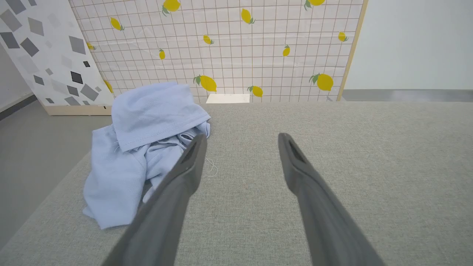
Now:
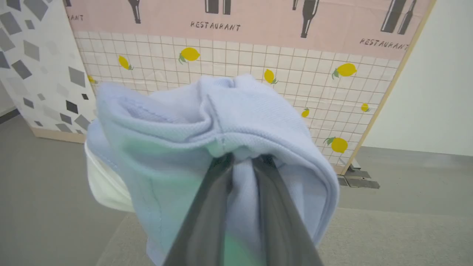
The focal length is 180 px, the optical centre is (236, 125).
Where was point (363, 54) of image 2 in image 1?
out of view
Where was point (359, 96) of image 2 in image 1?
[334, 25]
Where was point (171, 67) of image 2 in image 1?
[156, 21]
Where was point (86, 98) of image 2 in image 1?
[88, 65]
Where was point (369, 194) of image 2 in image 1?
hidden
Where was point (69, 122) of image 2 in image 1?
[76, 94]
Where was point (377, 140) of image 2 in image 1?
[367, 81]
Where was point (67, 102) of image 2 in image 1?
[72, 72]
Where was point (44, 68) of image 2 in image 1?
[49, 42]
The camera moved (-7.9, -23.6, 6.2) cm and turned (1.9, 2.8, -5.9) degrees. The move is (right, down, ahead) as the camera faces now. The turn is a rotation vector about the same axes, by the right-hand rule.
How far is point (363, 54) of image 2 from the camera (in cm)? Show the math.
In image 1: out of view, so can't triangulate
Depth by eye ≈ 63.1 cm
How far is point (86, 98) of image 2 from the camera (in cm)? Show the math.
In image 1: (88, 65)
Lens distortion: small
Corrected for the turn = (88, 65) rotated by (-1.9, -2.8, 5.9) degrees = (82, 53)
Disparity in y = 53 − 98 = -45 px
Pixels from centre = 53 − 125 = -72 px
Depth = (focal length × move down − pixels from centre × move ahead) ÷ disparity = (180 × (-23.6) − (-72) × 6.2) ÷ (-45) = (-4248 − (-446.4)) ÷ (-45) = -3801.6 ÷ (-45) = 84.5 cm
